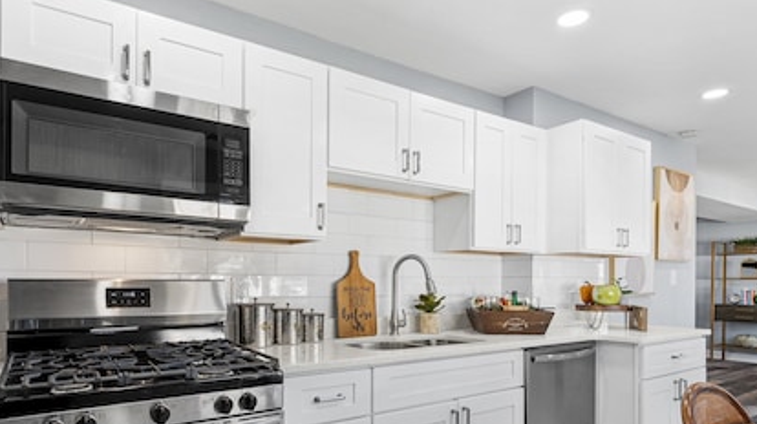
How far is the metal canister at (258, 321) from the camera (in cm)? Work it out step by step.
Edges: (256, 301), (256, 347)
Physical size ≈ 20.9 cm
Size in pixels = 347 - 301 = 46 px
Focal length ≈ 510 px
Distance = focal length × physical size / size in pixels = 510 × 20.9 / 46 = 231.7 cm
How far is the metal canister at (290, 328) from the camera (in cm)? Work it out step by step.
Edges: (288, 306), (288, 345)
Physical size ≈ 18.3 cm
Size in pixels = 345 - 306 = 39 px
Distance = focal length × physical size / size in pixels = 510 × 18.3 / 39 = 239.3 cm
